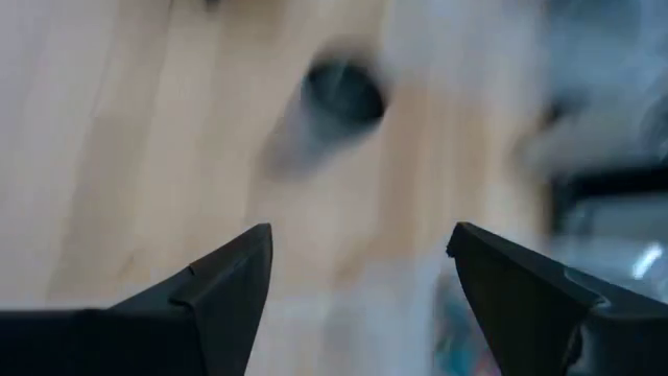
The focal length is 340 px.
Prompt: Which has more distance from the camera: pixel x=476, y=64 or pixel x=217, y=161? Reply in plain English.
Response: It would be pixel x=476, y=64.

Prompt: Under 100 mm from the camera, pixel x=187, y=303? Yes or no?
Response: yes

Prompt: How much distance separates the camera from pixel x=174, y=252? Reply in plain English.
Response: Estimated at 298 mm.

Prompt: Depth-wise, which is further back, pixel x=220, y=208 or pixel x=388, y=76? Reply in plain English.
Response: Probably pixel x=388, y=76.

Prompt: what's the real distance pixel x=217, y=161 to pixel x=187, y=303
Reply in plain English.
Response: ~275 mm

